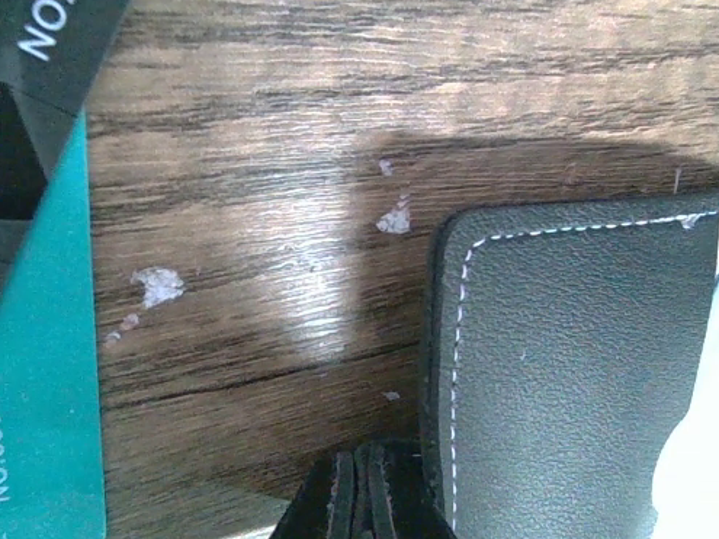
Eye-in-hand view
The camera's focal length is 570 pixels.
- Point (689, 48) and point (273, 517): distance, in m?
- ~0.103 m.
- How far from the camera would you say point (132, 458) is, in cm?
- ~7.8 cm.
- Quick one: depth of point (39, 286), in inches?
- ~2.5 in.
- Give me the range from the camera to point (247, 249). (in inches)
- ~2.9 in.
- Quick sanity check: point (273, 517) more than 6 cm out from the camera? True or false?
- True.
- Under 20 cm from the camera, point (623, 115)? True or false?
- True.
